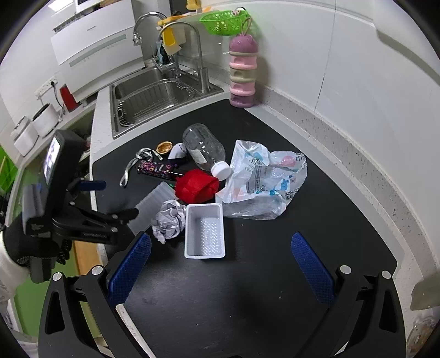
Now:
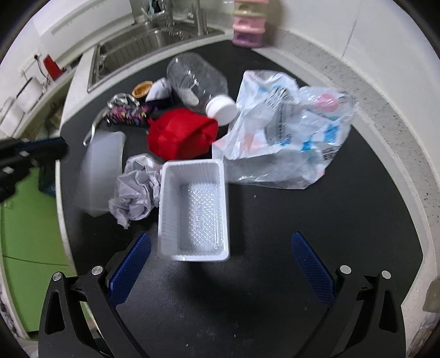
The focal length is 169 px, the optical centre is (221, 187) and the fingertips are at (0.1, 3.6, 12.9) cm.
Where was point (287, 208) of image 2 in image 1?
[263, 231]
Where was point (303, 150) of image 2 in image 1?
[271, 195]
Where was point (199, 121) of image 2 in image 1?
[208, 180]
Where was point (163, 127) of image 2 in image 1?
[185, 183]
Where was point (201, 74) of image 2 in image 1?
[207, 144]
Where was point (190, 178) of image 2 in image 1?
[202, 214]
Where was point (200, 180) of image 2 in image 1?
[208, 215]
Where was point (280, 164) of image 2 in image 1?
[256, 204]
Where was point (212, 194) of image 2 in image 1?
[215, 224]
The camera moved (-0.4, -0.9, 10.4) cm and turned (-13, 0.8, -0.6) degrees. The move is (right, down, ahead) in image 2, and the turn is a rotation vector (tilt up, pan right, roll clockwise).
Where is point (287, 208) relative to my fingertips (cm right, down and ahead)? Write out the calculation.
Same point in image 1: (263, 231)
Lens distortion: small
Without the rotation = (263, 231) rotated by (13, -0.8, 0.6) degrees = (259, 192)
Shift in x = 259 - 287 = -28 px
Pixels from centre = 259 - 221 = 38 px
Depth = (focal length * move right - pixels from centre * move ahead) / shift = (169 * (-0.4) - 38 * 10.4) / (-28) = (-67.6 - 395.2) / (-28) = -462.8 / (-28) = 16.5 cm
Right of the camera ≈ 6.8 cm
Down from the camera ≈ 2.2 cm
From the fingertips = (right, down, depth) - fingertips = (6.8, 2.2, 16.5) - (0.1, 3.6, 12.9) = (6.7, -1.4, 3.6) cm
Between the fingers? no
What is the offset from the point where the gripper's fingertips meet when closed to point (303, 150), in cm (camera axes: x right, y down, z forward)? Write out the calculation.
Same point in image 1: (271, 195)
Lens distortion: too large to triangulate
Estimated depth ≈ 13.7 cm
Right of the camera ≈ 7.4 cm
Down from the camera ≈ -3.3 cm
From the fingertips = (right, down, depth) - fingertips = (7.4, -3.3, 13.7) - (0.1, 3.6, 12.9) = (7.3, -6.9, 0.8) cm
Between the fingers? no
